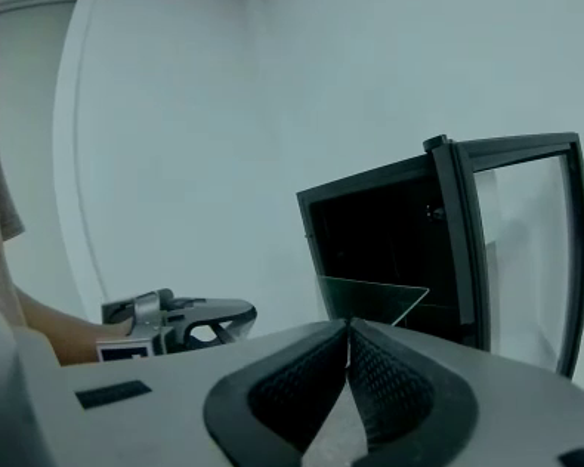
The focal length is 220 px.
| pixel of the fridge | (x=389, y=231) |
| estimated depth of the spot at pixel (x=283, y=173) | 115.9cm |
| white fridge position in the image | not in this picture |
